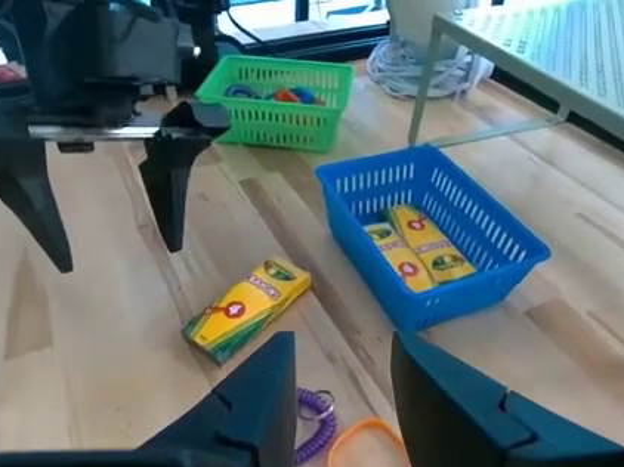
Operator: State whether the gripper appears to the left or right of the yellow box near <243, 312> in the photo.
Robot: right
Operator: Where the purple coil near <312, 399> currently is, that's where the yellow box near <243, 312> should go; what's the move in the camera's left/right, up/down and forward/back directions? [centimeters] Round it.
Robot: right: 5 centimetres, down: 5 centimetres and back: 4 centimetres
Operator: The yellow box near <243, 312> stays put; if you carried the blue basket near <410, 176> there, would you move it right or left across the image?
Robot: left
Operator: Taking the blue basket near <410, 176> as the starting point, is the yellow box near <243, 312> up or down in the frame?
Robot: down
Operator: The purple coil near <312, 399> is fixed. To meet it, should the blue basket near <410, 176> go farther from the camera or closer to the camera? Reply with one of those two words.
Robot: closer
